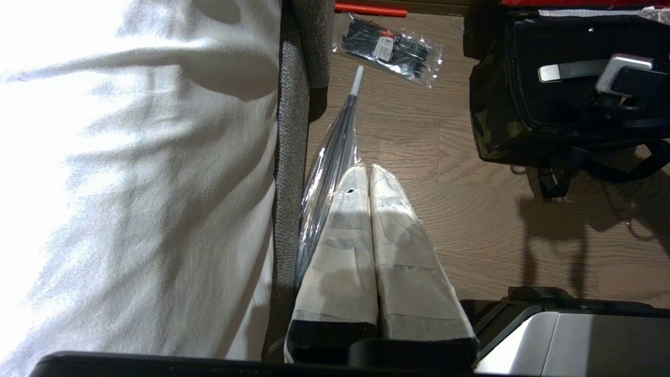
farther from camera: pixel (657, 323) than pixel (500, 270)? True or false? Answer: False
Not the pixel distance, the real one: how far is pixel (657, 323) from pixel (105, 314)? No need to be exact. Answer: Around 0.57 m
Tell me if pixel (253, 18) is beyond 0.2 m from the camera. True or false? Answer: True
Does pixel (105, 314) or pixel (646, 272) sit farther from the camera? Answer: Pixel (646, 272)
